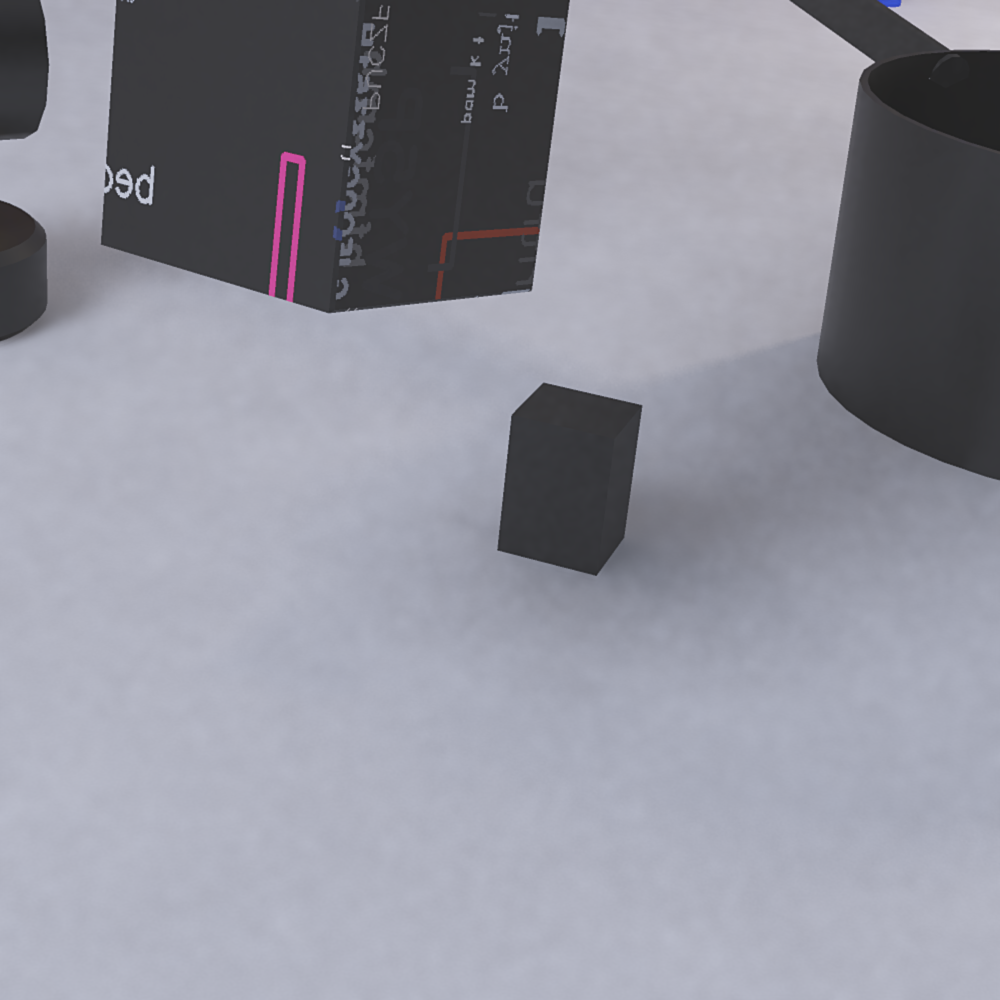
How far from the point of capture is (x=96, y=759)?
1.549ft

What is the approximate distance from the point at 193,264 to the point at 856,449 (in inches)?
13.77

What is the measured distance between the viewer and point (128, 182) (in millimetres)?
411

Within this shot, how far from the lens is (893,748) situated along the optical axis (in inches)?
20.13

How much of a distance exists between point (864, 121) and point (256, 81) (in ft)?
1.22

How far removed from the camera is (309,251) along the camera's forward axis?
380mm

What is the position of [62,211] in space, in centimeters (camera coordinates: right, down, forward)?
(-19.6, -12.9, 84.6)

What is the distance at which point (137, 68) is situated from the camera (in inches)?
15.91

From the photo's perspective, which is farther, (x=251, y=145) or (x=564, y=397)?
(x=564, y=397)

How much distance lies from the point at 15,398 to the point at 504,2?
0.32m

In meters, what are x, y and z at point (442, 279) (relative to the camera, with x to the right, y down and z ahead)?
(-0.012, -0.047, 0.403)

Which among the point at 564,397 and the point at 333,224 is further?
the point at 564,397

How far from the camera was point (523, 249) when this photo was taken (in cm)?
42.3

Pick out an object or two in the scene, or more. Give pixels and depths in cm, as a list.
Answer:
- block (568, 477): 57.4 cm

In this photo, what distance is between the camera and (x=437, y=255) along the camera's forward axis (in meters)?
0.40

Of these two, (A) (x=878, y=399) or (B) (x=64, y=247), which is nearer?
(A) (x=878, y=399)

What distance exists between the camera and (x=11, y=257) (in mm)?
694

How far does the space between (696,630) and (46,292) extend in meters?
0.31
